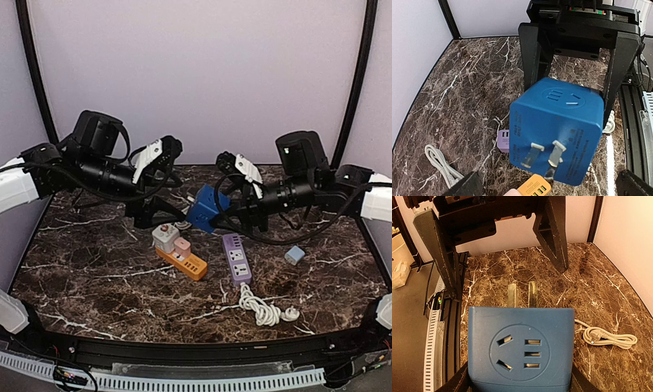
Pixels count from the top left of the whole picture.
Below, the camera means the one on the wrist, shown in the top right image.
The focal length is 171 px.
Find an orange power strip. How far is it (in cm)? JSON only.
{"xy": [534, 188], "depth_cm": 31.5}
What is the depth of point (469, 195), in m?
0.074
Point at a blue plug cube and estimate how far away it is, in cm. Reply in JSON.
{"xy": [556, 128], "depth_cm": 10.1}
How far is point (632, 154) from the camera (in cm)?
37.2
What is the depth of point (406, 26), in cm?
45.4
